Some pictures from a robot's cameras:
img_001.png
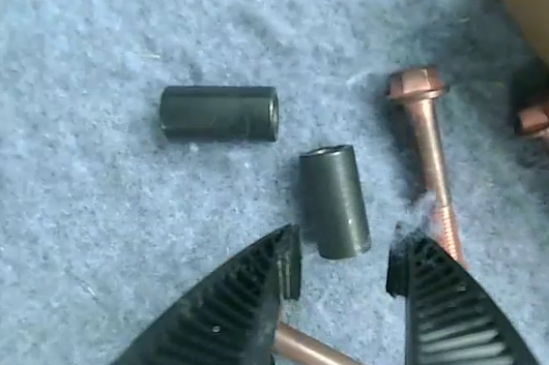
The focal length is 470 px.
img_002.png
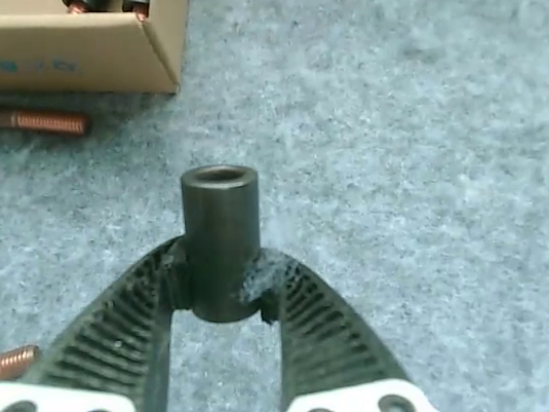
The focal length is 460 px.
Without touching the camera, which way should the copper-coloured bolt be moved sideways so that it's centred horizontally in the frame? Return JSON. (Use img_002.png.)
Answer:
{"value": "right"}
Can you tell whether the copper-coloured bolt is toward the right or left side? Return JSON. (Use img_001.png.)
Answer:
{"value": "right"}
